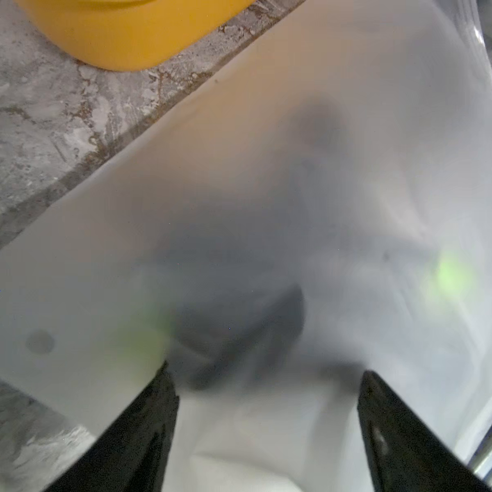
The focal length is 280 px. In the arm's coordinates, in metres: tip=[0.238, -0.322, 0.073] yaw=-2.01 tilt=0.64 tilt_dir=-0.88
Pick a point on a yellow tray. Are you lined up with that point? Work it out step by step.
Yellow tray: at (117, 35)
Spot straight below the gripper: (235, 341)
Gap right in the picture ≈ -0.058 m
Gap up in the picture ≈ 0.128 m
Picture right, in the arm's axes = (cos(yaw), sin(yaw)) = (cos(-2.01), sin(-2.01)) = (-0.425, -0.905)
Picture up, in the arm's axes = (-sin(yaw), cos(yaw)) = (0.905, -0.425)
Move = gap right · picture right + gap up · picture up = -0.058 · (-0.425, -0.905) + 0.128 · (0.905, -0.425) = (0.140, -0.002) m
Goal = tip + move = (0.238, -0.322) + (0.140, -0.002) = (0.378, -0.324) m
Distance to move = √(0.140² + (-0.002)²) = 0.140 m
Lined up (within 0.02 m)? 0.140 ≥ 0.02, so no
